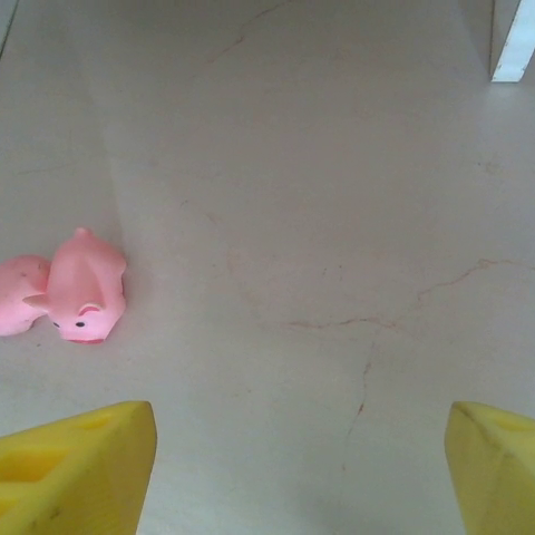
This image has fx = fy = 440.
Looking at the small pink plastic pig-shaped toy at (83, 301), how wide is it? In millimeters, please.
35 millimeters wide.

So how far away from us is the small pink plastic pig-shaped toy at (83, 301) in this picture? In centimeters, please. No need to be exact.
It's about 18 centimeters away.

